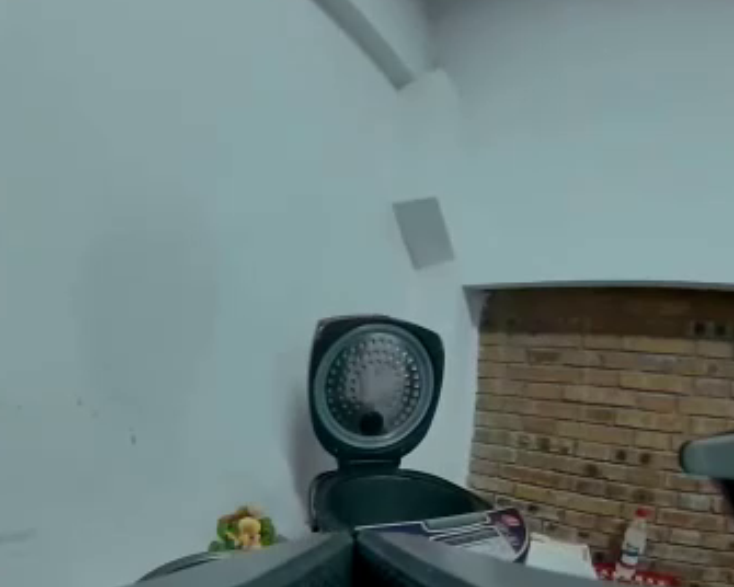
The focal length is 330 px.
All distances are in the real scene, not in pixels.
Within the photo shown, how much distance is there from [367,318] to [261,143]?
41.1cm

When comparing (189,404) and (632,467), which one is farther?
(632,467)

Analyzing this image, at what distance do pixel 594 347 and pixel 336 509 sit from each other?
0.949 meters

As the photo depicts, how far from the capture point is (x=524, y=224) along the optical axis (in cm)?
99.8

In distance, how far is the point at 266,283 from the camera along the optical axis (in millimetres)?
628

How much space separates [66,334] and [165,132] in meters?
0.343

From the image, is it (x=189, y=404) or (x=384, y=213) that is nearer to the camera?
(x=189, y=404)

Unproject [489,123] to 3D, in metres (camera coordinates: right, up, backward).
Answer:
(0.422, 0.606, -1.122)

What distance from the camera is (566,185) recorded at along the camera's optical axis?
948 millimetres

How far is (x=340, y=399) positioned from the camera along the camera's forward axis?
561mm

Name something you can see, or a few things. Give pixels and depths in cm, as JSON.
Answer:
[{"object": "cooker", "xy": [391, 487], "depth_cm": 52.1}]

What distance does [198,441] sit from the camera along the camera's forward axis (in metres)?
0.465

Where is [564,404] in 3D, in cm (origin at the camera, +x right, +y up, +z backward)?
(64.9, -33.0, -94.7)

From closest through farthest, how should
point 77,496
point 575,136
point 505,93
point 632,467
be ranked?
point 77,496 < point 632,467 < point 575,136 < point 505,93

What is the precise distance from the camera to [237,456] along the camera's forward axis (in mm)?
518

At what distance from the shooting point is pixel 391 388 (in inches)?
23.38

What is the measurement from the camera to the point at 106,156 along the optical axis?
40.1 centimetres

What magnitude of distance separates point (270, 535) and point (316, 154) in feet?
2.608
